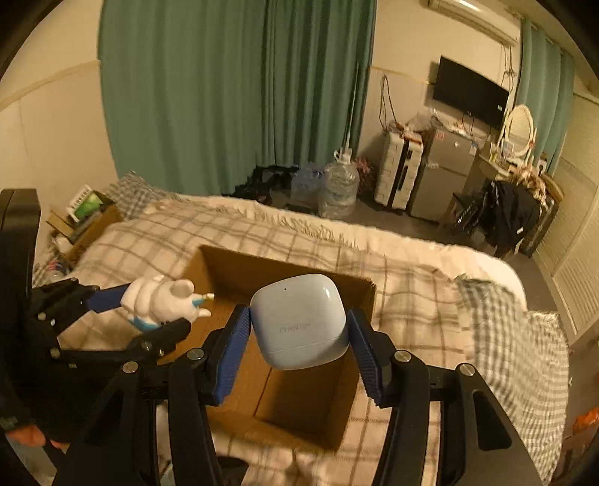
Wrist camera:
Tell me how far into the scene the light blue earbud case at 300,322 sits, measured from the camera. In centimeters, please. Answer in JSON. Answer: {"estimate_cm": 10.4}
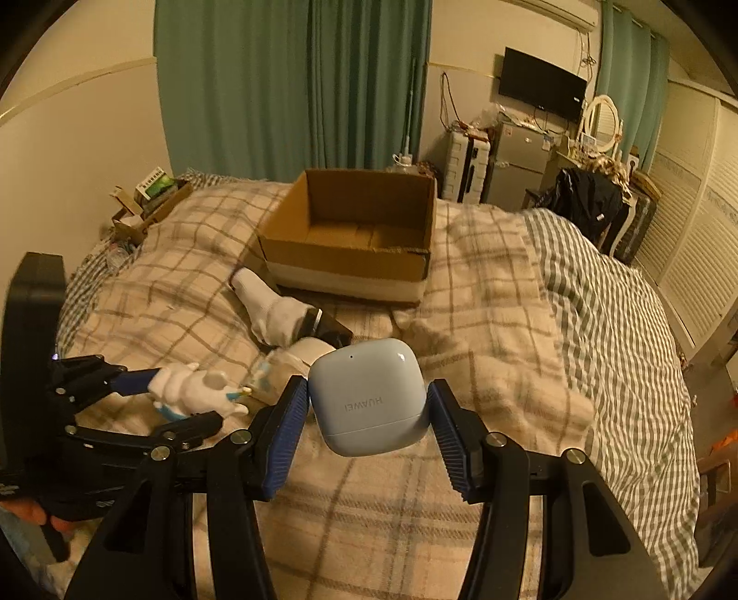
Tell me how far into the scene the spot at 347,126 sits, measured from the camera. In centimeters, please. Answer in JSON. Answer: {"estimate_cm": 203.2}
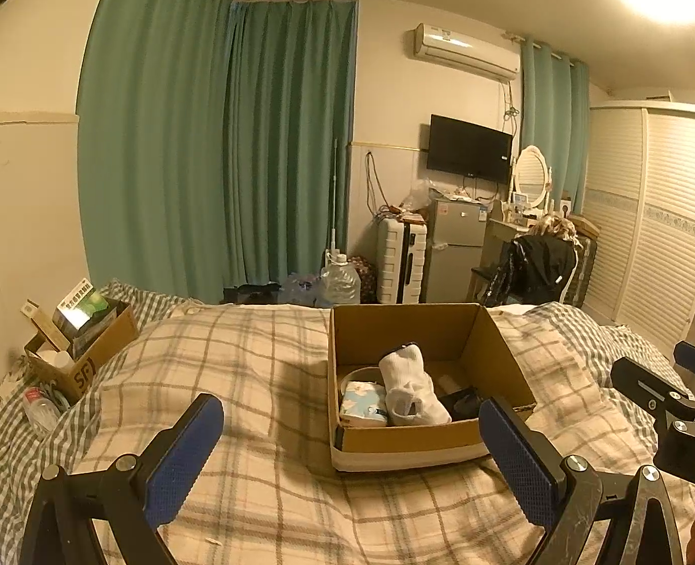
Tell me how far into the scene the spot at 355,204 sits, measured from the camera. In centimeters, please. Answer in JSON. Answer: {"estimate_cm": 230.0}
